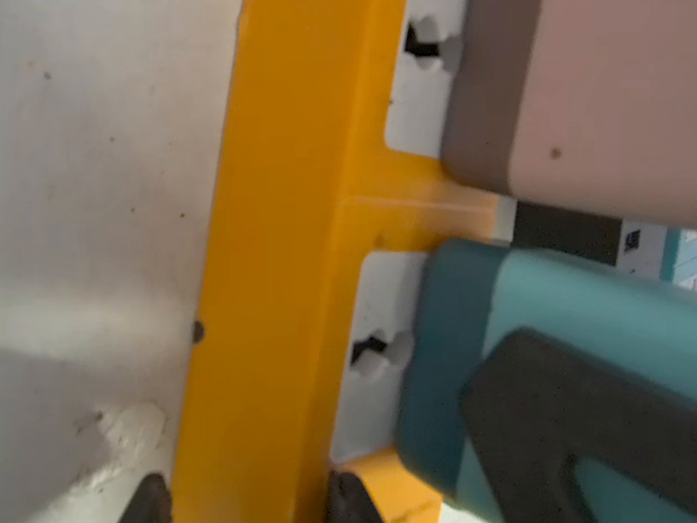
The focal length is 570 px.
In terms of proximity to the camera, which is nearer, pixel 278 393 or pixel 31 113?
pixel 31 113

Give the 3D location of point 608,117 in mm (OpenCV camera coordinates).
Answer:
(37, -21, 91)

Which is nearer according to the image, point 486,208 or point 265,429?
point 265,429

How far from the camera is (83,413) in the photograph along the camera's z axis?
0.317 ft

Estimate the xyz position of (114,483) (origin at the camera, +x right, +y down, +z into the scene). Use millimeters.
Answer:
(-43, 37, 105)

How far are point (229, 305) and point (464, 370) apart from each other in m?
0.042

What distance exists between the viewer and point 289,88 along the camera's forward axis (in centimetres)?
9.4

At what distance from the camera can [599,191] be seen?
0.093m

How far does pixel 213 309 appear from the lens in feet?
0.348

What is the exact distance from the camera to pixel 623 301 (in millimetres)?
95

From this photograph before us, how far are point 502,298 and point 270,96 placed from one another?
0.164ft

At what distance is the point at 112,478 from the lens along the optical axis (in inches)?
4.12

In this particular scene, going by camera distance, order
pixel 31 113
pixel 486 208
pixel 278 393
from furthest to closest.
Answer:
pixel 486 208, pixel 278 393, pixel 31 113

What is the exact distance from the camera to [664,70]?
3.40 inches

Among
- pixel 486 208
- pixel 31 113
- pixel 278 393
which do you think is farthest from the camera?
pixel 486 208

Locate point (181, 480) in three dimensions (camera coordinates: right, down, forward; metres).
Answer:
(-0.033, 0.039, 0.113)

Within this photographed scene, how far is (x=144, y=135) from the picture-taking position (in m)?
0.092

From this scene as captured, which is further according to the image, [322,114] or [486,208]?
[486,208]

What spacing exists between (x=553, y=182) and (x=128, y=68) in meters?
0.070

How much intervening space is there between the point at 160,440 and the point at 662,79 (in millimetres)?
101

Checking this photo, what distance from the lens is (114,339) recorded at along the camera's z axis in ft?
0.321

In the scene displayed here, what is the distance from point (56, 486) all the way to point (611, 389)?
86mm

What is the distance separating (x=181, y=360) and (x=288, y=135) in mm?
46
